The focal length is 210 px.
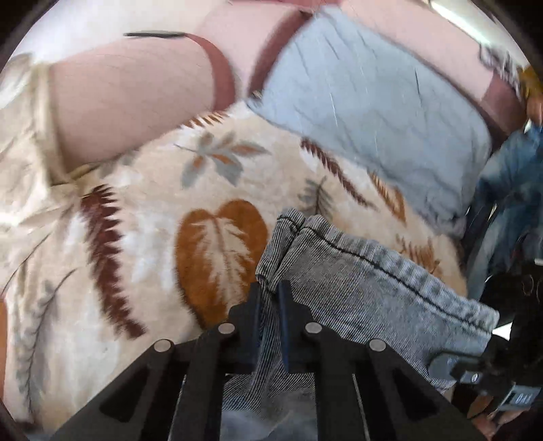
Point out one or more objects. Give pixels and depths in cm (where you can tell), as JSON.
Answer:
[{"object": "cream leaf-patterned blanket", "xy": [143, 237], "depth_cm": 19.1}, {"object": "pants", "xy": [367, 292]}]

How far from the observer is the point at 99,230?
179 mm

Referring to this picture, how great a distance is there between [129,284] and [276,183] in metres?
0.228

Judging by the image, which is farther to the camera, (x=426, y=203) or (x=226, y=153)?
(x=426, y=203)

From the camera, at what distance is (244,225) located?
0.235 meters

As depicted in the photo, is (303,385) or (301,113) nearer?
(303,385)

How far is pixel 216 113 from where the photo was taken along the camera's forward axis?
1.294 ft

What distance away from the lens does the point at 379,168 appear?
15.78 inches

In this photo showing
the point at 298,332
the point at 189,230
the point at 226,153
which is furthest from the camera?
the point at 226,153

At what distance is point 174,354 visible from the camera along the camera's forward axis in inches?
2.51

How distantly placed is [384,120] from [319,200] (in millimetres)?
270

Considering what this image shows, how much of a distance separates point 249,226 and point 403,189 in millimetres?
373

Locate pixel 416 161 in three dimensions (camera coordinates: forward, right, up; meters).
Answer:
(0.354, 0.326, 0.156)

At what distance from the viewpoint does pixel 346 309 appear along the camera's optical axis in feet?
0.480

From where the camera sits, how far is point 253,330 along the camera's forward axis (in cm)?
7.9

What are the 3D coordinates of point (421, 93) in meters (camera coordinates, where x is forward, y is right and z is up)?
(0.280, 0.333, 0.304)

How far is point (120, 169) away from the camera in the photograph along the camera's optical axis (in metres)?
0.245

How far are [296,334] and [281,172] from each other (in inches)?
10.74
